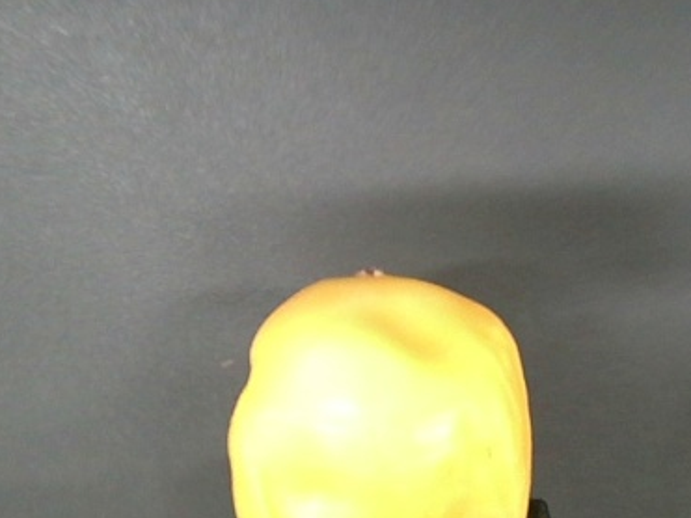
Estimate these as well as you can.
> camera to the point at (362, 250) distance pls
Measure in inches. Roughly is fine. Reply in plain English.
The distance from the camera to the point at (362, 250) is 8 in.
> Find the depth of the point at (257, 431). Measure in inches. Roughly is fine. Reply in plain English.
The point at (257, 431) appears at a camera distance of 5 in.
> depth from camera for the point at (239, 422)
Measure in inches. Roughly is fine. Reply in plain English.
Measured from the camera, the point at (239, 422) is 5 in away.
